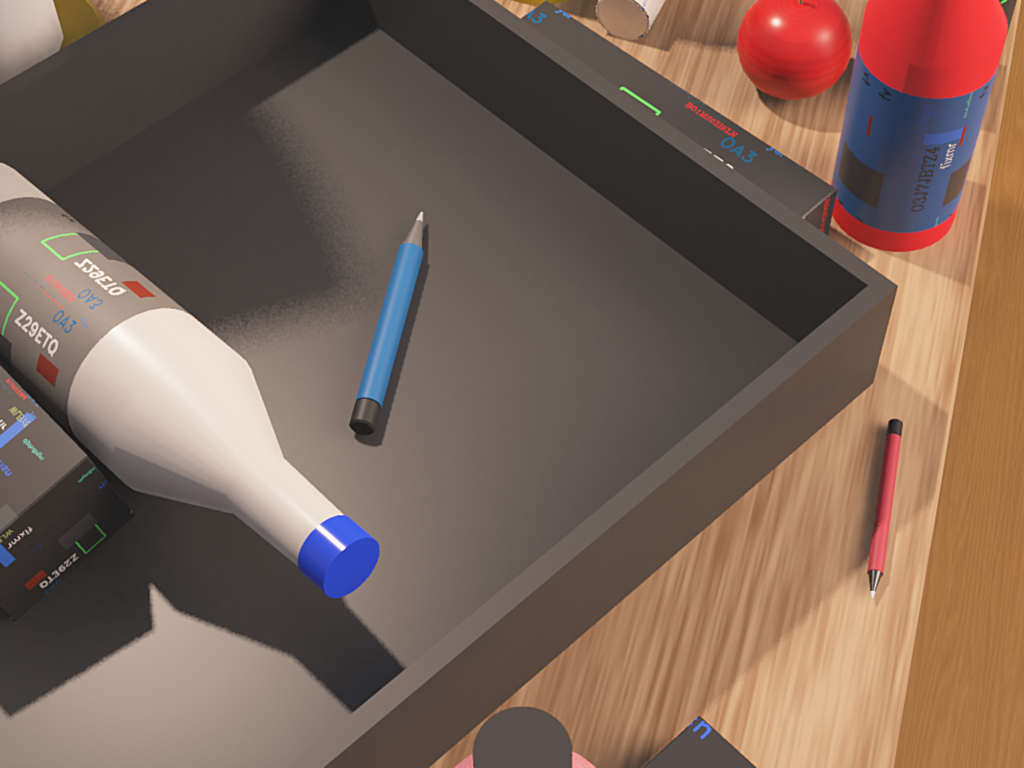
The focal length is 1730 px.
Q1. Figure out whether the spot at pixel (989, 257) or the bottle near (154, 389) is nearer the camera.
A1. the bottle near (154, 389)

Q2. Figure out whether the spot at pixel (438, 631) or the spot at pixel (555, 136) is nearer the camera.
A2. the spot at pixel (438, 631)

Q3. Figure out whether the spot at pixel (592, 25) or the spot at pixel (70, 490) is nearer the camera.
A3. the spot at pixel (70, 490)

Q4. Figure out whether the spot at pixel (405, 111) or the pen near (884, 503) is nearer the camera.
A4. the pen near (884, 503)

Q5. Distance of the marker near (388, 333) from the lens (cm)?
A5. around 85.5cm

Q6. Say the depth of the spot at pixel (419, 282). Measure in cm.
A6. around 89.1cm

